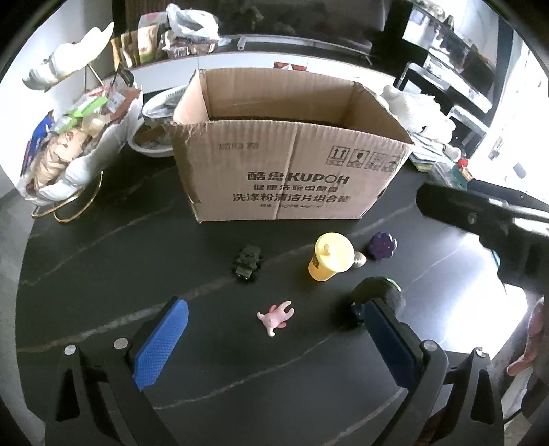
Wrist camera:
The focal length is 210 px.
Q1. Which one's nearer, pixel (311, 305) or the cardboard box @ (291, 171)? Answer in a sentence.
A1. Measured from the camera, the closer of pixel (311, 305) and the cardboard box @ (291, 171) is the cardboard box @ (291, 171).

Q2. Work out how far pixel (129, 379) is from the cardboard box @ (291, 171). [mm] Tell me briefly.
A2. Pixel (129, 379) and the cardboard box @ (291, 171) are 198 mm apart.

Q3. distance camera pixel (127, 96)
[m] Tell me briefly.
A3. In camera coordinates, pixel (127, 96) has a depth of 0.209 m.

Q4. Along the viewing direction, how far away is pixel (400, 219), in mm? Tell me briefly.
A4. Pixel (400, 219) appears at a camera distance of 315 mm.

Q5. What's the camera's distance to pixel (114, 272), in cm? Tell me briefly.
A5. From the lens, pixel (114, 272) is about 22.0 cm away.

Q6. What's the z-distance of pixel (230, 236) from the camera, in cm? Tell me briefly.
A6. The distance from the camera to pixel (230, 236) is 26.5 cm.

